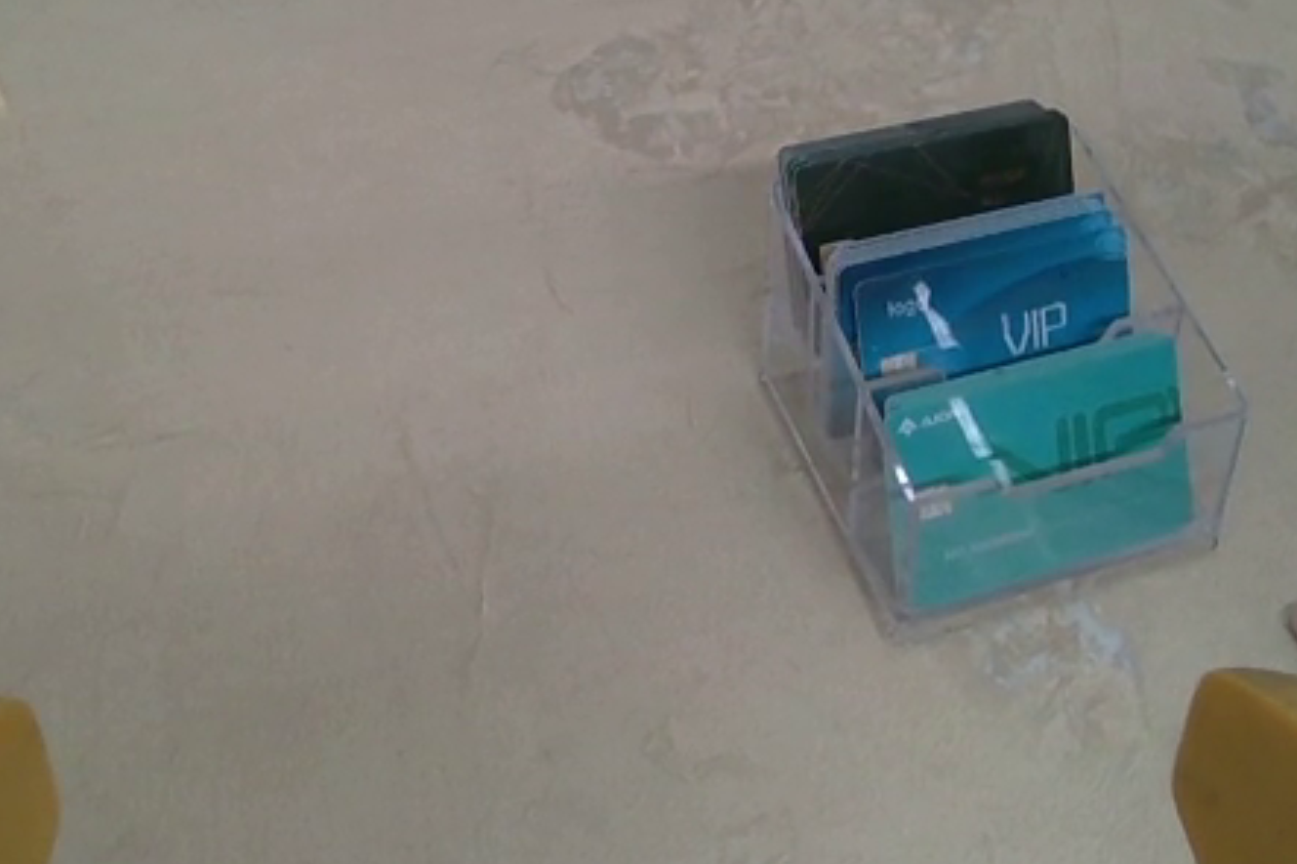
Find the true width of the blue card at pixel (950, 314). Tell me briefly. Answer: I'd say 3.1cm.
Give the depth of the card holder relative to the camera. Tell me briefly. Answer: It's 30.5cm away.
